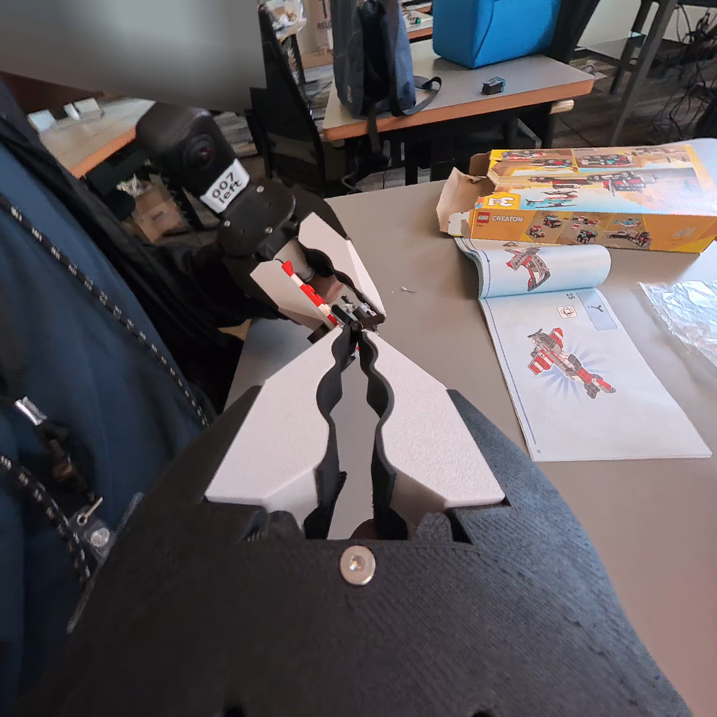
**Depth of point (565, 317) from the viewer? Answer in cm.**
32.2 centimeters

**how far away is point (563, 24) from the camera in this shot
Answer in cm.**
97.0 centimeters

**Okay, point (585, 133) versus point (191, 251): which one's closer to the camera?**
point (191, 251)

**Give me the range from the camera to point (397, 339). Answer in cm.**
34.4 centimeters

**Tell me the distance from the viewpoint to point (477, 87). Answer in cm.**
91.3 centimeters

